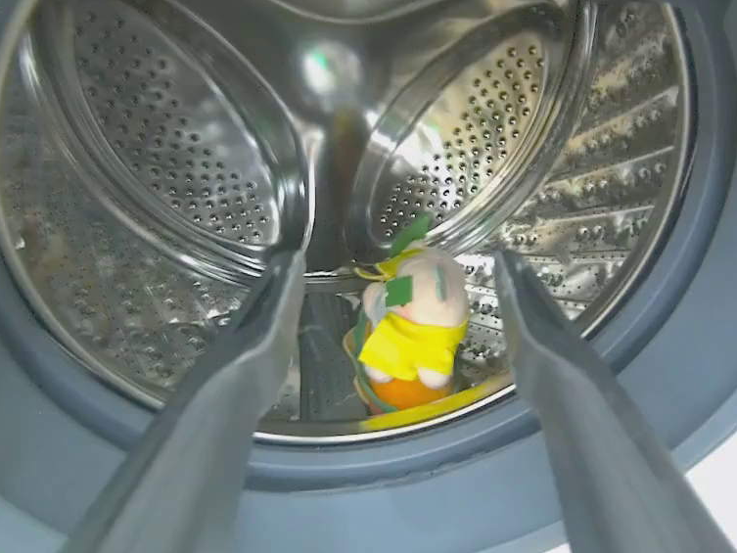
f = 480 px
Q1. Which is farther from the spot the photo was taken from, pixel (286, 472) or pixel (727, 437)?
A. pixel (286, 472)
B. pixel (727, 437)
A1. A.

Q2. I need to know which of pixel (32, 406) and pixel (335, 549) is farther from the camera.
A. pixel (32, 406)
B. pixel (335, 549)
A2. B.

Q3. I'm checking: pixel (293, 473) further than 0.54 metres from the camera?
A. No
B. Yes
A3. A.

